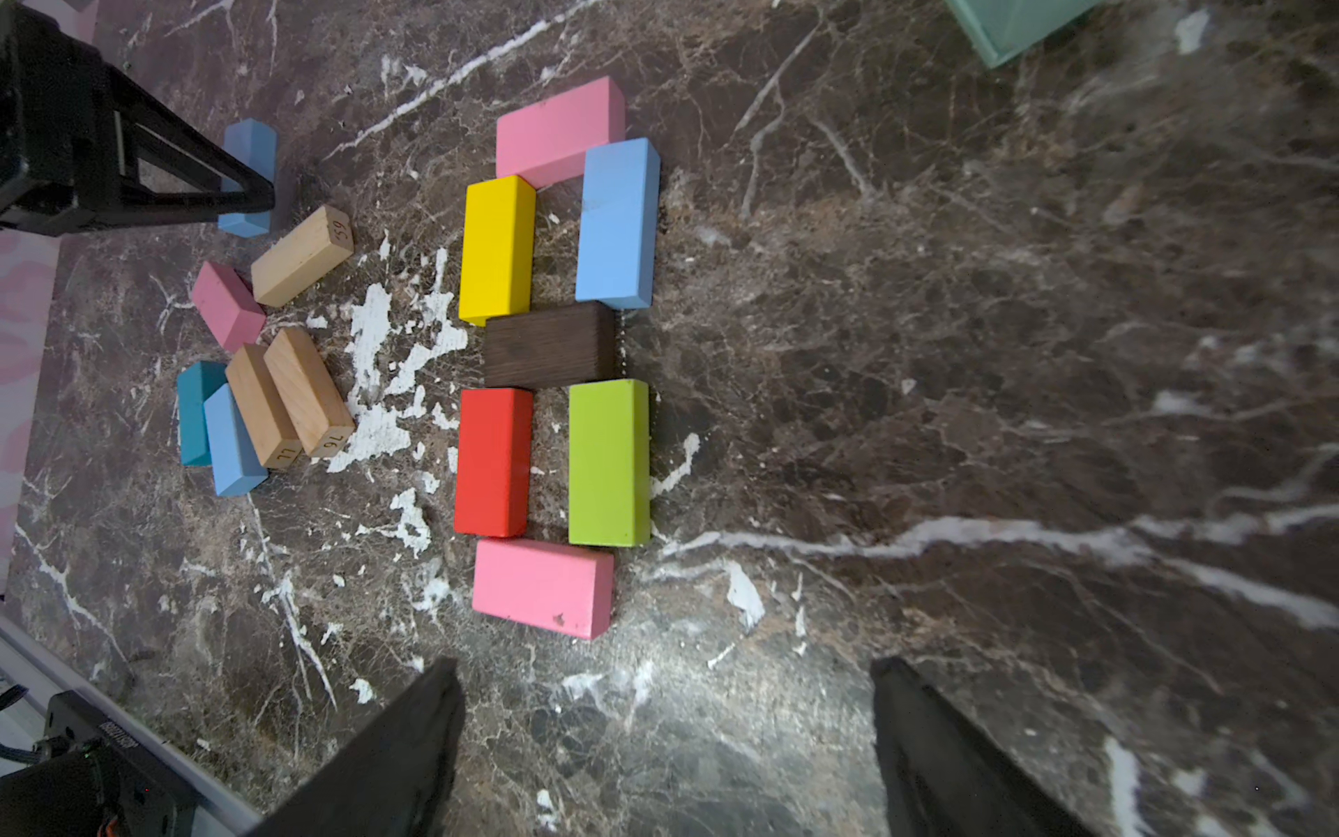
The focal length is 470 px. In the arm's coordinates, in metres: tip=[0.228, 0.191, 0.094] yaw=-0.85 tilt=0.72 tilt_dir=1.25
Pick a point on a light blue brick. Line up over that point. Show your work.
Light blue brick: pixel (248, 137)
Going straight down, the gripper lands at: (759, 602)
Offset right in the picture ≈ -0.291 m
Offset up in the picture ≈ 0.229 m
Picture right, in the arm's axes = (cos(yaw), sin(yaw)) = (cos(-0.85), sin(-0.85)) = (0.660, -0.751)
Picture up, in the arm's axes = (-sin(yaw), cos(yaw)) = (0.751, 0.660)
Move = offset right × picture right + offset up × picture up = -0.291 × (0.660, -0.751) + 0.229 × (0.751, 0.660) = (-0.020, 0.370) m
Target = tip + move = (0.228, 0.191) + (-0.020, 0.370) = (0.208, 0.561) m
Distance to move = √((-0.020)² + 0.370²) = 0.371 m
Lined up to begin with (within 0.02 m)? 0.371 ≥ 0.02, so no
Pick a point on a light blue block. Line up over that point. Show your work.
Light blue block: pixel (621, 193)
Going straight down, the gripper lands at: (759, 602)
Offset right in the picture ≈ -0.048 m
Offset up in the picture ≈ 0.147 m
Picture right, in the arm's axes = (cos(yaw), sin(yaw)) = (cos(-0.85), sin(-0.85)) = (0.660, -0.751)
Picture up, in the arm's axes = (-sin(yaw), cos(yaw)) = (0.751, 0.660)
Move = offset right × picture right + offset up × picture up = -0.048 × (0.660, -0.751) + 0.147 × (0.751, 0.660) = (0.079, 0.133) m
Target = tip + move = (0.228, 0.191) + (0.079, 0.133) = (0.307, 0.324) m
Distance to move = √(0.079² + 0.133²) = 0.155 m
Lined up to begin with (within 0.02 m)? 0.155 ≥ 0.02, so no
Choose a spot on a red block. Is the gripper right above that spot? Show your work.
Red block: pixel (490, 466)
Going straight down, the gripper lands at: (759, 602)
Offset right in the picture ≈ -0.113 m
Offset up in the picture ≈ 0.046 m
Picture right, in the arm's axes = (cos(yaw), sin(yaw)) = (cos(-0.85), sin(-0.85)) = (0.660, -0.751)
Picture up, in the arm's axes = (-sin(yaw), cos(yaw)) = (0.751, 0.660)
Move = offset right × picture right + offset up × picture up = -0.113 × (0.660, -0.751) + 0.046 × (0.751, 0.660) = (-0.040, 0.115) m
Target = tip + move = (0.228, 0.191) + (-0.040, 0.115) = (0.188, 0.306) m
Distance to move = √((-0.040)² + 0.115²) = 0.122 m
Lined up (within 0.02 m)? 0.122 ≥ 0.02, so no
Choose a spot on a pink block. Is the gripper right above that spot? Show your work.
Pink block: pixel (551, 132)
Going straight down, the gripper lands at: (759, 602)
Offset right in the picture ≈ -0.083 m
Offset up in the picture ≈ 0.182 m
Picture right, in the arm's axes = (cos(yaw), sin(yaw)) = (cos(-0.85), sin(-0.85)) = (0.660, -0.751)
Picture up, in the arm's axes = (-sin(yaw), cos(yaw)) = (0.751, 0.660)
Move = offset right × picture right + offset up × picture up = -0.083 × (0.660, -0.751) + 0.182 × (0.751, 0.660) = (0.082, 0.182) m
Target = tip + move = (0.228, 0.191) + (0.082, 0.182) = (0.310, 0.373) m
Distance to move = √(0.082² + 0.182²) = 0.200 m
Lined up (within 0.02 m)? 0.200 ≥ 0.02, so no
